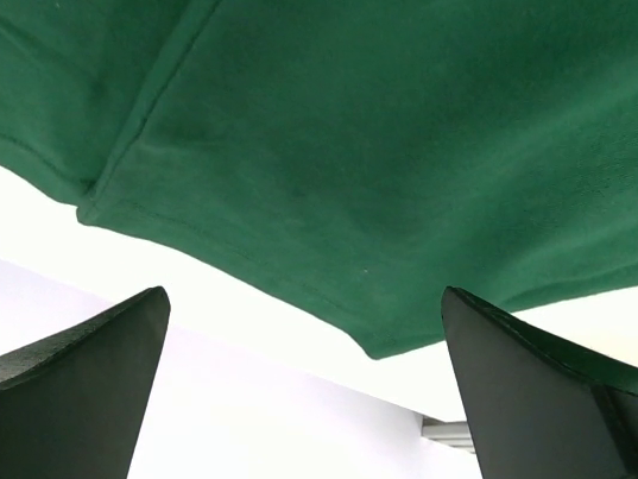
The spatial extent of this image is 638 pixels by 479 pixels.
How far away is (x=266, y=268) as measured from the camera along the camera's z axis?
0.678 feet

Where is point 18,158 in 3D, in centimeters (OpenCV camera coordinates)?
(-12.0, -3.2, 17.9)

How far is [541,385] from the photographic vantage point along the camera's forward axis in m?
0.085

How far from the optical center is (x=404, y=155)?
5.15 inches

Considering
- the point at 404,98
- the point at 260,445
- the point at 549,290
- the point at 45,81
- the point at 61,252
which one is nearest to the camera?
the point at 404,98

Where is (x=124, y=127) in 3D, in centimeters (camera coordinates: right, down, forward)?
(-6.0, -3.4, 14.1)

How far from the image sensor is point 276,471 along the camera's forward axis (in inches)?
16.18

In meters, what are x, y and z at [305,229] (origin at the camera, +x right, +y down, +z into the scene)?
(-0.005, -0.003, 0.176)

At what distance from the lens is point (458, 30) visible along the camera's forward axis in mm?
96

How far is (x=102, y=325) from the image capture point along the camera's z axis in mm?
104

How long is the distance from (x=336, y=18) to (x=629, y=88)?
63 millimetres

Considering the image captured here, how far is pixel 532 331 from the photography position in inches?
3.99

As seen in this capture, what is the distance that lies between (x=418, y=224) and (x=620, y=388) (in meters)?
0.093

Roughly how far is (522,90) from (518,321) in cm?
5.3

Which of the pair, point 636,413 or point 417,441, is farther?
point 417,441

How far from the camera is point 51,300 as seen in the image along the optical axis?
0.372 meters

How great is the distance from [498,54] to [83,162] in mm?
146

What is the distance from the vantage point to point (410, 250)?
171 millimetres

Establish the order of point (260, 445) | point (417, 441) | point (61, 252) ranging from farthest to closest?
point (417, 441), point (260, 445), point (61, 252)

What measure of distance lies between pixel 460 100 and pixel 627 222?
2.45 inches

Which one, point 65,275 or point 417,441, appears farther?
point 417,441

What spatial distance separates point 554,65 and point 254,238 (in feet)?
0.409

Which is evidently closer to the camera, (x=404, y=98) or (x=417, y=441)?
(x=404, y=98)
